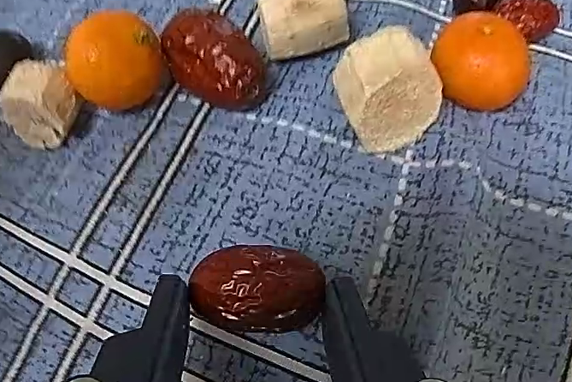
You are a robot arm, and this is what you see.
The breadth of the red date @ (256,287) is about 0.020 m.
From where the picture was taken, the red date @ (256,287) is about 0.115 m away.
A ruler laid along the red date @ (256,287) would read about 0.032 m.
